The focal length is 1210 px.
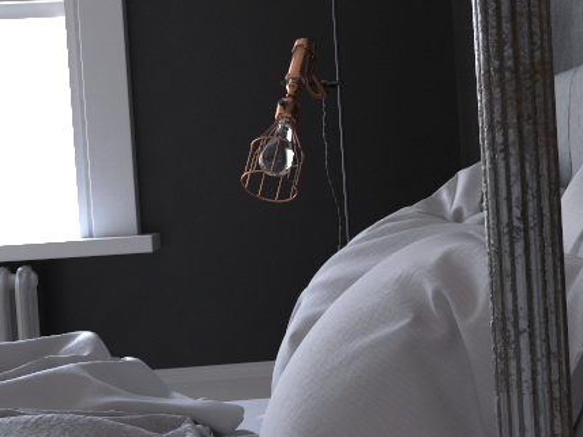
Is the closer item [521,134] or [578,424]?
[521,134]

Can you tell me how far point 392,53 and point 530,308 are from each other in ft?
15.8

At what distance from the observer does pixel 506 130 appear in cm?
50

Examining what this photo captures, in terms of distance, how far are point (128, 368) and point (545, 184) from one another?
1.89 metres

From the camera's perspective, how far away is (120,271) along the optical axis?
17.3 feet

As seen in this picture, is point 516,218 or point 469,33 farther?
point 469,33

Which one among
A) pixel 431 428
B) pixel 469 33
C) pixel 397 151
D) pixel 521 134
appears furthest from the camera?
pixel 397 151

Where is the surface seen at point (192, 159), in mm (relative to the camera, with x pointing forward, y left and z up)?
(5247, 418, 251)

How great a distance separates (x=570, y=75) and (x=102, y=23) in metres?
2.94

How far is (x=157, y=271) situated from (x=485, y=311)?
13.0 feet

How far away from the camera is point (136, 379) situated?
2341mm

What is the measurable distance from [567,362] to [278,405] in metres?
1.13

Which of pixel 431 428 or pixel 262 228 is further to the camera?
pixel 262 228

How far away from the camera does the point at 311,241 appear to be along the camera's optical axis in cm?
526

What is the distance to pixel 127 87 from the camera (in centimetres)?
510

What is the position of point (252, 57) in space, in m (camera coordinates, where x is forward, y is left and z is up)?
(5.24, 0.16, 0.69)

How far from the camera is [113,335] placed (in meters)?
5.27

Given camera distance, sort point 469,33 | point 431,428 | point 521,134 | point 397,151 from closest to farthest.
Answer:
point 521,134 → point 431,428 → point 469,33 → point 397,151

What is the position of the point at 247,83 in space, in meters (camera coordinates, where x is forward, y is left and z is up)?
(5.24, 0.19, 0.58)

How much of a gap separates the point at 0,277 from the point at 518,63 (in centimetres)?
458

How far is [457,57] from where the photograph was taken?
5.18 metres

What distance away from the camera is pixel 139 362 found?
2.39m

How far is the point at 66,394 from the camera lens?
7.12 feet
